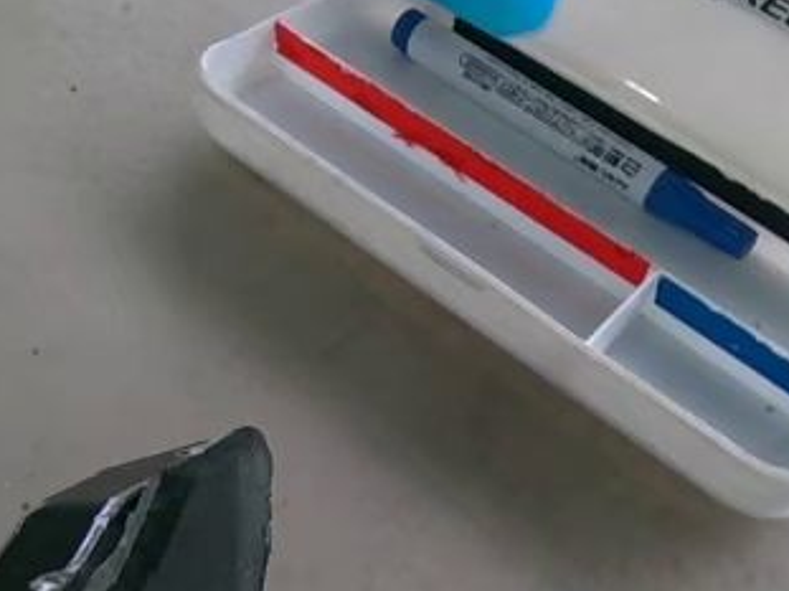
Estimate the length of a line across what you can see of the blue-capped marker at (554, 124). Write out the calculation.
Real size ≈ 12.7 cm
Endpoints: (397, 25), (749, 247)
Apparent size = sqrt((749 - 397)^2 + (247 - 25)^2) = 416 px
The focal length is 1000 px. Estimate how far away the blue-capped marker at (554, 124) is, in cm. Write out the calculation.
Depth = focal length * real size / apparent size = 1000 * 12.7 / 416 = 30.5 cm
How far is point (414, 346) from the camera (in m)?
0.244
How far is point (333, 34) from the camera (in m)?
0.305
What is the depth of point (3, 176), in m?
0.257
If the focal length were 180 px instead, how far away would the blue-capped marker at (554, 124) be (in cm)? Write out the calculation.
Depth = focal length * real size / apparent size = 180 * 12.7 / 416 = 5.5 cm
